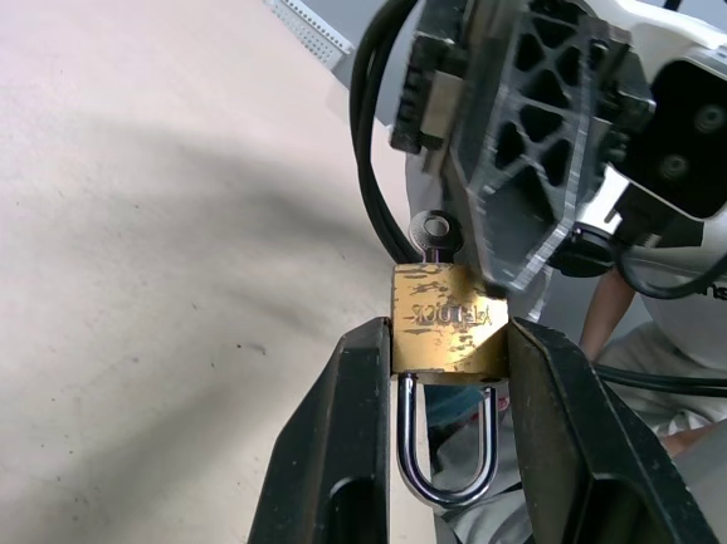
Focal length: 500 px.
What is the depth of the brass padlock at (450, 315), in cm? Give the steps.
Actual span ≈ 2.4 cm
Edge pixels: (450, 264), (450, 383)
Apparent span = 383 - 264 = 119 px
Distance from the camera = focal length * actual span / apparent span = 500 * 2.4 / 119 = 10.1 cm
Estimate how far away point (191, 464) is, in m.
0.16
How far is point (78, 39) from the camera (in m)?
0.26
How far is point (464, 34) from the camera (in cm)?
10.7
